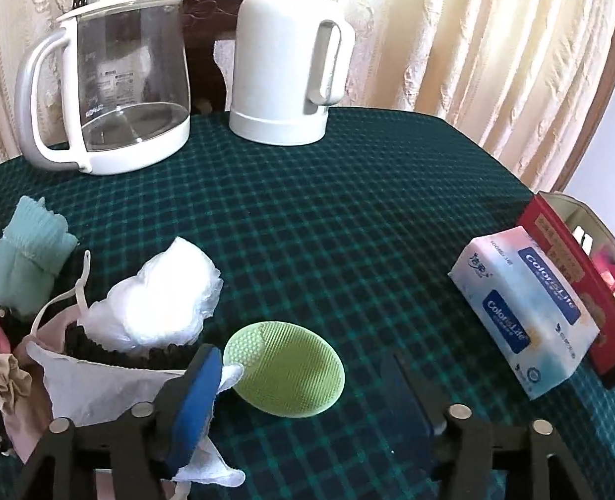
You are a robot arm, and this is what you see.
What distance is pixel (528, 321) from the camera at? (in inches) 6.3 inches
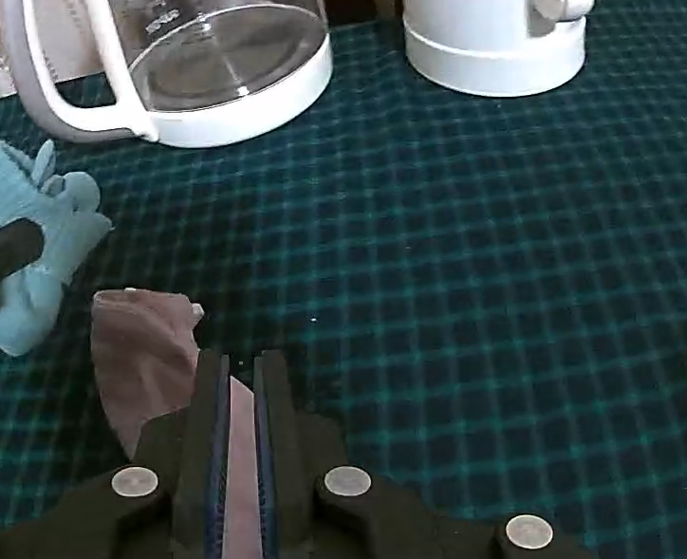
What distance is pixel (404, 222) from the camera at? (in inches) 11.4 inches
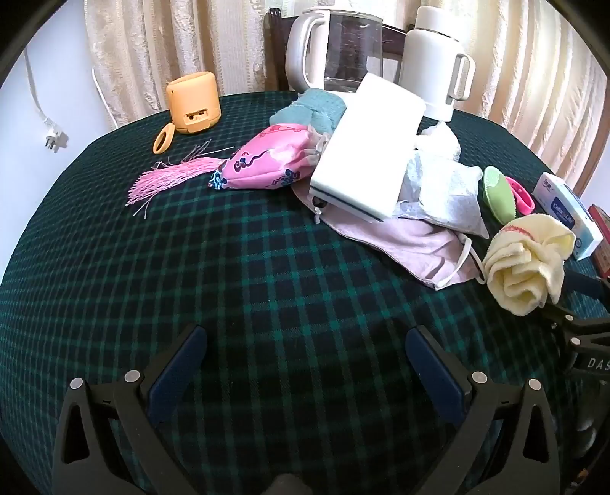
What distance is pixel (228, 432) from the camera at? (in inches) 3.2 inches
